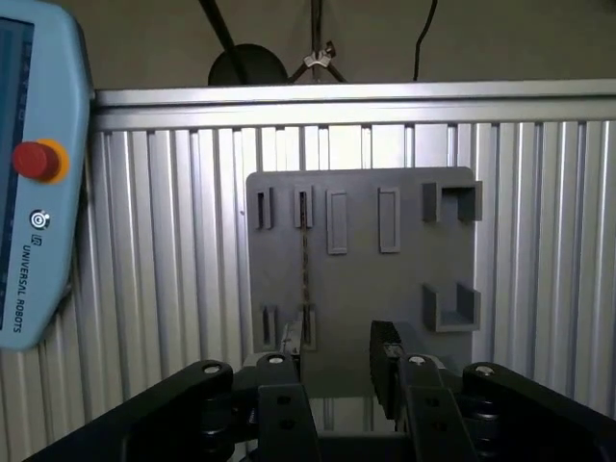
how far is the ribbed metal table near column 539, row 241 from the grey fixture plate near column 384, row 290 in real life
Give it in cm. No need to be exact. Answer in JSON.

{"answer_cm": 15}

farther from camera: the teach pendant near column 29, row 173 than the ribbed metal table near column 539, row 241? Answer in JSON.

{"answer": false}

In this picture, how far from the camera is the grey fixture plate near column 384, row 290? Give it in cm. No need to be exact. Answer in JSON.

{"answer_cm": 35}

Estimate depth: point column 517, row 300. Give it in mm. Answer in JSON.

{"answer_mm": 358}

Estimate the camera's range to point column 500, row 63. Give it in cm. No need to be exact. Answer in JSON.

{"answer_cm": 108}

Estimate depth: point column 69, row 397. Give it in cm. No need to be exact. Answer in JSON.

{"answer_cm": 37}

